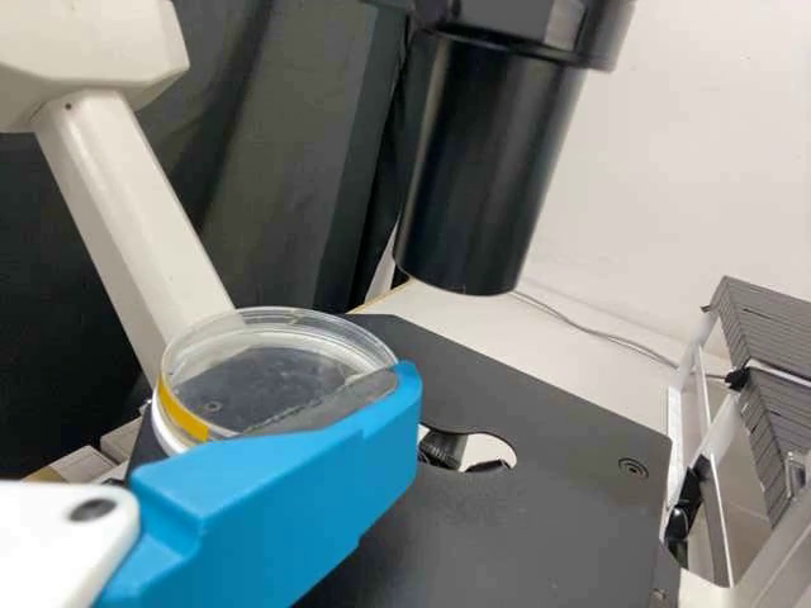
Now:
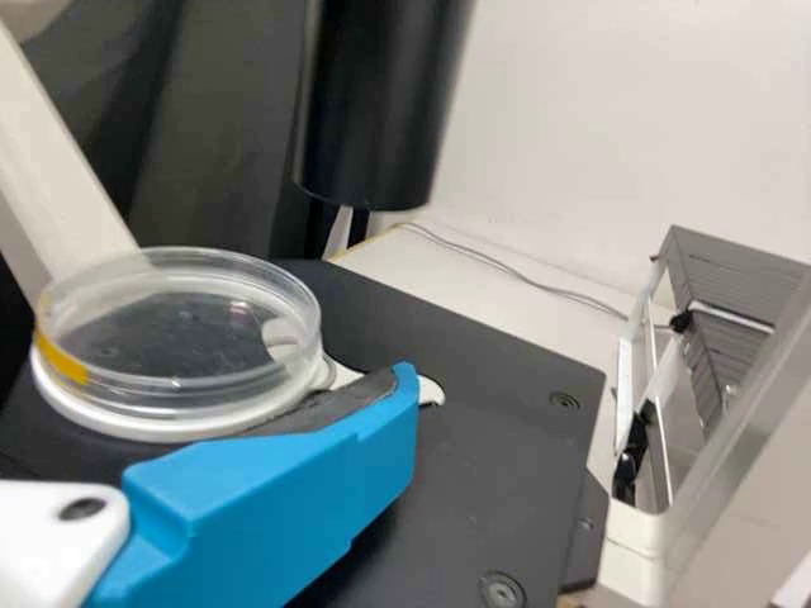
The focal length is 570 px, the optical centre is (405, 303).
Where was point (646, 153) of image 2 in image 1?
[695, 201]
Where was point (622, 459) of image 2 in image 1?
[674, 514]
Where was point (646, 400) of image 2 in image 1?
[701, 456]
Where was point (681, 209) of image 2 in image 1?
[730, 257]
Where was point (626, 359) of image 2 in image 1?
[675, 408]
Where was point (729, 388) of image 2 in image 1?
[791, 454]
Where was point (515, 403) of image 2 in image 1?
[584, 468]
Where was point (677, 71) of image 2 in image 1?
[727, 122]
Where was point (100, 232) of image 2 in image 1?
[202, 292]
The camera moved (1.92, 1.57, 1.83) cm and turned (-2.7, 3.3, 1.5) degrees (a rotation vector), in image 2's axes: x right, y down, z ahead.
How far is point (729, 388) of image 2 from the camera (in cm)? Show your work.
Match in image 1: (791, 454)
Lens distortion: small
With the camera's turn undone = (791, 454) rotated by (2.7, -3.3, -1.5) degrees = (744, 412)
Parallax in y = 412 − 388 = 24 px
Pixels from centre = 412 − 303 = 109 px
Depth = (focal length × move down − pixels from centre × move ahead) ÷ parallax = (570 × 1.57 − 109 × 1.83) ÷ 24 = (894.9 − 199.47) ÷ 24 = 695.43 ÷ 24 = 29.0 cm
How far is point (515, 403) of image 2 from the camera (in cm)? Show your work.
Match in image 1: (584, 468)
Lens distortion: small
With the camera's turn undone = (584, 468) rotated by (2.7, -3.3, -1.5) degrees = (550, 433)
Parallax in x = 550 − 515 = 35 px
Pixels from centre = 550 − 405 = 145 px
Depth = (focal length × move right − pixels from centre × move ahead) ÷ parallax = (570 × 1.92 − 145 × 1.83) ÷ 35 = (1094.4 − 265.35) ÷ 35 = 829.05 ÷ 35 = 23.7 cm
